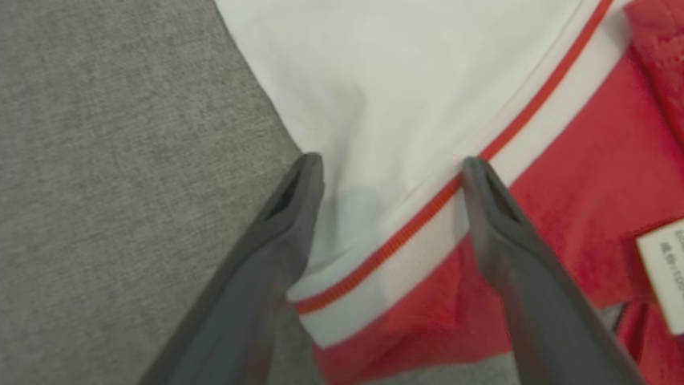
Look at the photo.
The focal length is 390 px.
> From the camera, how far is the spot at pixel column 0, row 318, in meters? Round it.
0.10 meters.
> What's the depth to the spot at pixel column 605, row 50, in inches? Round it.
4 inches.
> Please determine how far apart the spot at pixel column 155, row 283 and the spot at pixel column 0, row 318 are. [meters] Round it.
0.04 meters.
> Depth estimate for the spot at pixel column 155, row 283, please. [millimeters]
105 millimeters.
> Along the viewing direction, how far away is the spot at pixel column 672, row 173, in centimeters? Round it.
10 centimeters.
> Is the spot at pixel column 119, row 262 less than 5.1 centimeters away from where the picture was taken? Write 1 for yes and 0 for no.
0
